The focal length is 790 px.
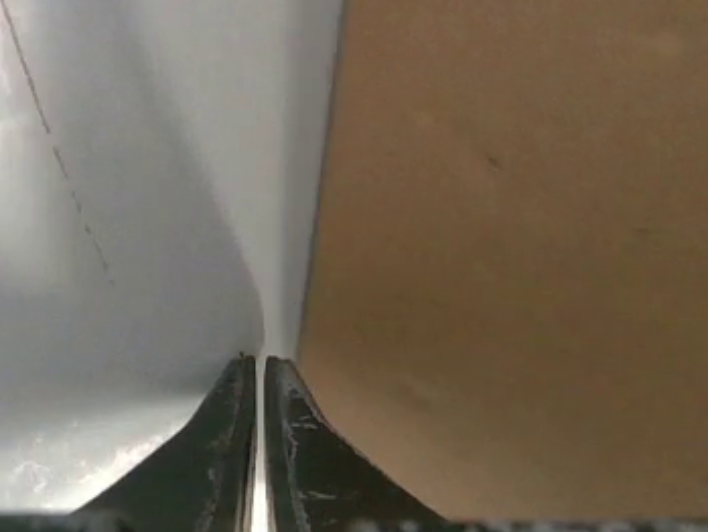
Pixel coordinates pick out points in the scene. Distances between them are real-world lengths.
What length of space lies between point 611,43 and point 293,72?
1.97 inches

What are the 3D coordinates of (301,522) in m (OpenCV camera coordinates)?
(-0.005, 0.025, 0.075)

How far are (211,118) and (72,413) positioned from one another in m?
0.052

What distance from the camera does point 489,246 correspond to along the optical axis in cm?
13.3

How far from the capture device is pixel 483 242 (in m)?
0.134

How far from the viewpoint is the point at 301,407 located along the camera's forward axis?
0.369 ft

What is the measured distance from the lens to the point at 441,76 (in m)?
0.129

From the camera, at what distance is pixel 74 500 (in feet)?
0.415

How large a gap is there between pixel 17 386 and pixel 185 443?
3.2 cm

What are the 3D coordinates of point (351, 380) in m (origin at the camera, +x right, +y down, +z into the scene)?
(0.000, 0.024, 0.163)

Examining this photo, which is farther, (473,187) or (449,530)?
(473,187)

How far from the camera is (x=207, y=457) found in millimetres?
92

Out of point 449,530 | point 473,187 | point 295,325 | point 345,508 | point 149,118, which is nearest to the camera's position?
point 449,530

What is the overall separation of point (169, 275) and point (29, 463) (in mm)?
37

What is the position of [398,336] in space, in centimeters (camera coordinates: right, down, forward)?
(0.9, 1.3, 15.1)

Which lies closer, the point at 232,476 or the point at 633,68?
the point at 232,476

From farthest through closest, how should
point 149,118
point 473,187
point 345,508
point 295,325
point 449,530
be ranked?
point 295,325 > point 473,187 > point 149,118 > point 345,508 > point 449,530

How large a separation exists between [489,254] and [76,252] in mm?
67

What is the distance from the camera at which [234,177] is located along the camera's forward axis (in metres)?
0.131

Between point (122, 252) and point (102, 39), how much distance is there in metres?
0.033

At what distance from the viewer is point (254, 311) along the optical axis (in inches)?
5.95

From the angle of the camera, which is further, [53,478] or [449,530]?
[53,478]

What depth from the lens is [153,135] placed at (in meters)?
0.112
